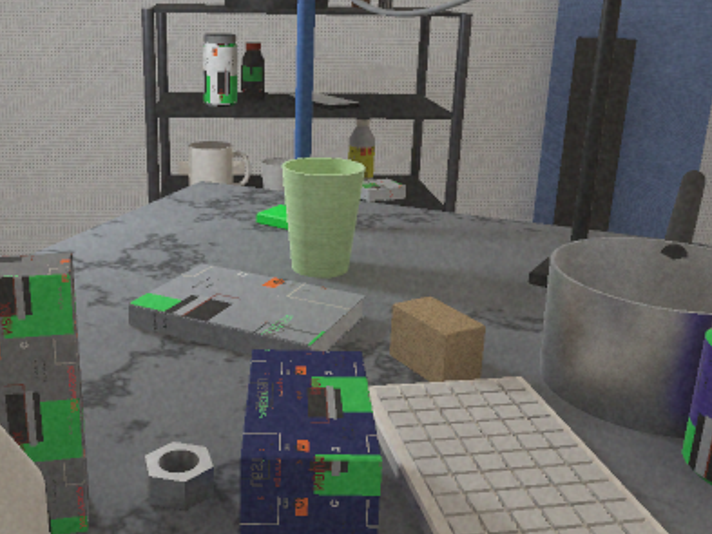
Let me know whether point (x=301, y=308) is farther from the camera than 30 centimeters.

Yes.

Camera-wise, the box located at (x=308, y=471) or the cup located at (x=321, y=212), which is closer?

The nearer one is the box.

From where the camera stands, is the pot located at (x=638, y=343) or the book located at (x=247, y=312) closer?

The pot is closest.

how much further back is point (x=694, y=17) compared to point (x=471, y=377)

Close to 199.3 centimeters.

